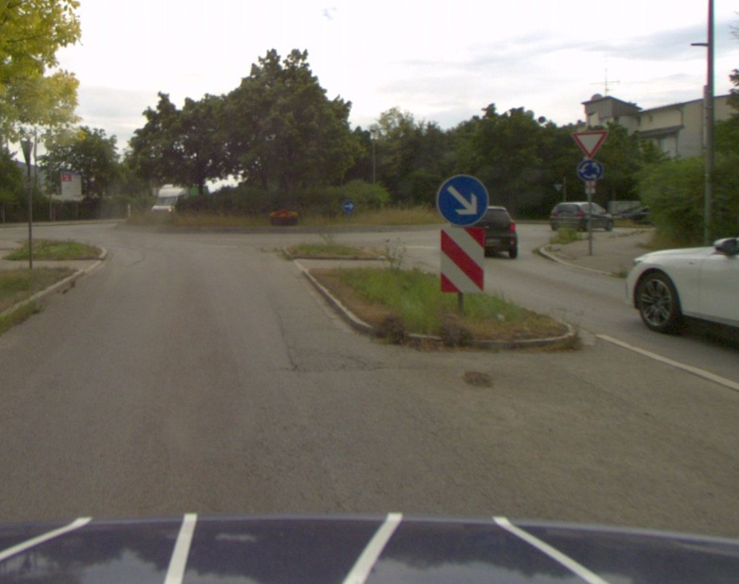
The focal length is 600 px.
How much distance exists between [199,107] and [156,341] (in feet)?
103

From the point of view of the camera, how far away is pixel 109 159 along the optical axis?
5009 cm

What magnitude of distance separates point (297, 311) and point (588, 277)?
7.59 m

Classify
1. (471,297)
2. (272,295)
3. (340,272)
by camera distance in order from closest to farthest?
(471,297), (272,295), (340,272)

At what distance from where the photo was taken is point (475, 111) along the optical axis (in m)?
53.2

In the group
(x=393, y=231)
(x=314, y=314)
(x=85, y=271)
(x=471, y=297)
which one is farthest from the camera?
(x=393, y=231)

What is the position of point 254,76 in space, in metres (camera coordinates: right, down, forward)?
(-6.46, -12.11, 32.81)

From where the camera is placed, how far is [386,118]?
6060cm

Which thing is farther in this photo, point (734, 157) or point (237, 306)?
point (734, 157)

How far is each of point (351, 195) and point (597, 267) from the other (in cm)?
1948

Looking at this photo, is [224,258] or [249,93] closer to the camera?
[224,258]

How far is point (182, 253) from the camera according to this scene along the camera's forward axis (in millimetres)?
18916

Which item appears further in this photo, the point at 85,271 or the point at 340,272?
the point at 85,271

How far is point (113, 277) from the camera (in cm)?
1237

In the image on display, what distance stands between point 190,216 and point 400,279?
2002cm

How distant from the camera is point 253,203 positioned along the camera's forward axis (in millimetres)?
31950

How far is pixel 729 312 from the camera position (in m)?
7.22

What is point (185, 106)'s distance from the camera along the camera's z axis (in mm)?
35582

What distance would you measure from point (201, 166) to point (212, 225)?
12.3 m

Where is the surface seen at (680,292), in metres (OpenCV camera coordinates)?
(3.15, -0.06, 7.86)

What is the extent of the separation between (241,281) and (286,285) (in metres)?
1.12

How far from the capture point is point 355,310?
831 centimetres

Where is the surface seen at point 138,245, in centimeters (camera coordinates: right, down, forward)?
(-861, -158, 2125)
